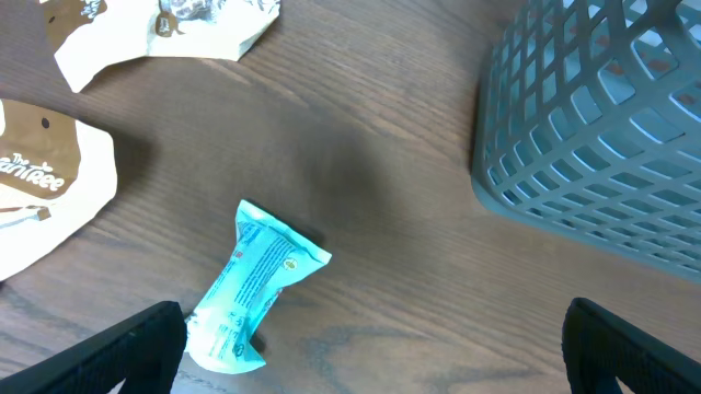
The distance separating the surface at (347, 270) and the surface at (192, 232) is roughly 13.3 cm.
From the viewpoint of this photo, the surface at (192, 232) is 28.9 cm away.
Weighing the surface at (467, 201) against the surface at (92, 151) for camera distance, the nearer is the surface at (92, 151).
The actual distance between the surface at (329, 157) and the surface at (92, 151) is close to 18.8 cm.
